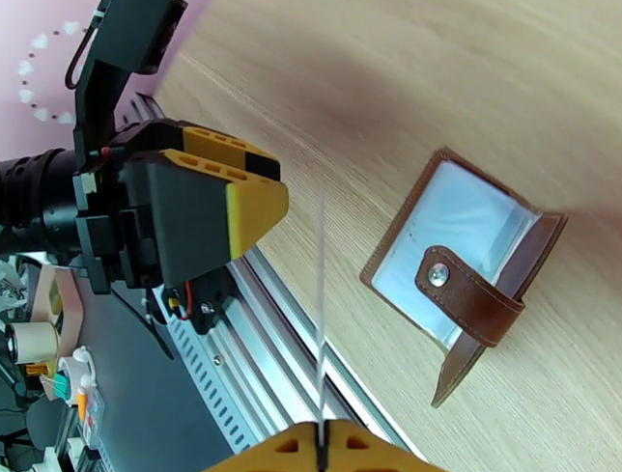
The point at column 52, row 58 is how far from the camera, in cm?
45.9 cm.

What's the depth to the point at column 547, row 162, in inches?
The depth is 8.4 in.

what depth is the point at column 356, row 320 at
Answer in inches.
11.3 in or so.

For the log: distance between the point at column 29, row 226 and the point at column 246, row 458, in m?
About 0.182 m apart.

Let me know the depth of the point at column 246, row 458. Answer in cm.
The depth is 7.1 cm.

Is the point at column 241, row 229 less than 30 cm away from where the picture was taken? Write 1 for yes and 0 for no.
1

